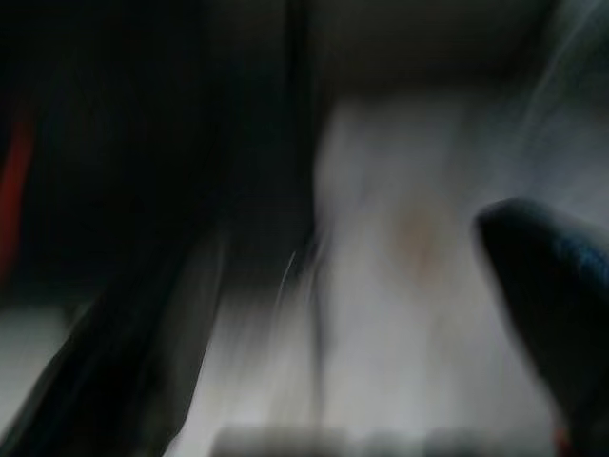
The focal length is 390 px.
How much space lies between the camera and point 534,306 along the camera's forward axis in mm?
79

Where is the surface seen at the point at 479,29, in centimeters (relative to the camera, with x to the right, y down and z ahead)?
(35.3, -39.6, 79.8)

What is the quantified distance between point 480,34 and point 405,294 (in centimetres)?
56.5

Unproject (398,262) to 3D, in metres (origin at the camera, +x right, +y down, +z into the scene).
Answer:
(0.196, 0.087, 0.840)

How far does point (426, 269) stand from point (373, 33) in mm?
501

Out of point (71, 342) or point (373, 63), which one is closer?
point (71, 342)

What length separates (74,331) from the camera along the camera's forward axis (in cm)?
6.2

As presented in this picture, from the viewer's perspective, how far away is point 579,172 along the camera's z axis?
83.2 cm

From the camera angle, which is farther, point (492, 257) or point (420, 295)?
point (420, 295)

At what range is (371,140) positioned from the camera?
87.5 cm

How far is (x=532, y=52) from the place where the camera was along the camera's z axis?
845mm

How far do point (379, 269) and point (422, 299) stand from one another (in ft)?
0.367

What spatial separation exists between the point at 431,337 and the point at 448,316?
0.190 ft

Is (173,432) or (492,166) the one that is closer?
(173,432)

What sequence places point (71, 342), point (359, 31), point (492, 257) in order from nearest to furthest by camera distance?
point (71, 342) → point (492, 257) → point (359, 31)

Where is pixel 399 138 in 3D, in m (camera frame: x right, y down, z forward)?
(0.208, -0.189, 0.879)

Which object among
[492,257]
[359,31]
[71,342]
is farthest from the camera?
[359,31]

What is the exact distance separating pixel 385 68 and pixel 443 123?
0.195m

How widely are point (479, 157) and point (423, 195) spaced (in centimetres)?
15.9

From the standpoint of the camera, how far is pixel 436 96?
0.889 m

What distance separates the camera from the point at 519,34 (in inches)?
32.35

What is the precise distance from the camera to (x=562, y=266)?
7.1cm

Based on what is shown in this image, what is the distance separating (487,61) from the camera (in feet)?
2.763
